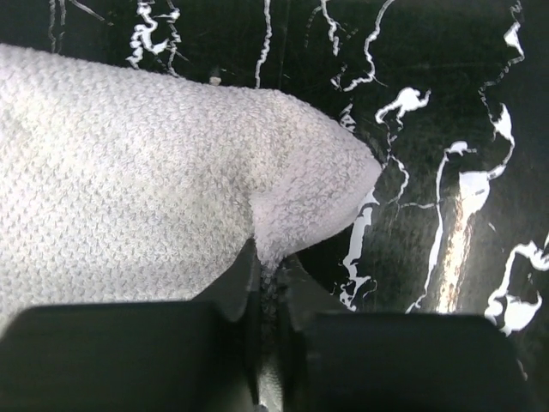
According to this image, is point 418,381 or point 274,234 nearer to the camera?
point 418,381

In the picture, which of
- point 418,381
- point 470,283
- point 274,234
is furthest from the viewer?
point 470,283

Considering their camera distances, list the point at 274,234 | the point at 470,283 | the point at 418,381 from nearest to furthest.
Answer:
the point at 418,381
the point at 274,234
the point at 470,283

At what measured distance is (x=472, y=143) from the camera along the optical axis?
141 mm

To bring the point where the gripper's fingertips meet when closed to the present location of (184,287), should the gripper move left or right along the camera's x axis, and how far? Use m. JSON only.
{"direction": "left", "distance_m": 0.039}

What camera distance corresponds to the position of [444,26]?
0.442 feet

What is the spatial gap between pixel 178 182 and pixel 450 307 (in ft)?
0.440

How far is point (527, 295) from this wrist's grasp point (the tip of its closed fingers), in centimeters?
11.8

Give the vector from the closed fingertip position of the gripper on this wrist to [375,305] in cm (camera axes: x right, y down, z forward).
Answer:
(4.8, 2.5, 0.6)

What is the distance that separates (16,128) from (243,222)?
0.100 meters

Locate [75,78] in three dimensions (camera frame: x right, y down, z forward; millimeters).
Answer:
(-80, -52, 133)

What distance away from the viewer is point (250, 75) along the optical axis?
0.143 m

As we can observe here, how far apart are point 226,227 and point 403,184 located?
0.079m

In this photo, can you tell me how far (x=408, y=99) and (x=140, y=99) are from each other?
0.364 ft

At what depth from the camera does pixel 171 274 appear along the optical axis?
0.149m

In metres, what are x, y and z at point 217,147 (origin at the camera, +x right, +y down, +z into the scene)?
(-0.024, -0.025, 0.136)

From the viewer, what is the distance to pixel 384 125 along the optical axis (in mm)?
142

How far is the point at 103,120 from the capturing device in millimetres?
134

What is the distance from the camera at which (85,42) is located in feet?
0.477

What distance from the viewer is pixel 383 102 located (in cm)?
14.1

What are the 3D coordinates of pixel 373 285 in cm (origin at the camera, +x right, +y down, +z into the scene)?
(4.5, 3.5, 15.4)

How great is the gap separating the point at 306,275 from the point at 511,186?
10.4cm

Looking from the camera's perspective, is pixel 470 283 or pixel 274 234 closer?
pixel 274 234

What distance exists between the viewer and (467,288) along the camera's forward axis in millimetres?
151

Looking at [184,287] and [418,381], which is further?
[184,287]

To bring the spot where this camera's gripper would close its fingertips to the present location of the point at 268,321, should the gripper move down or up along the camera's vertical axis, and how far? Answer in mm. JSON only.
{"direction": "down", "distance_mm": 20}

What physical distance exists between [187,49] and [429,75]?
10.3cm
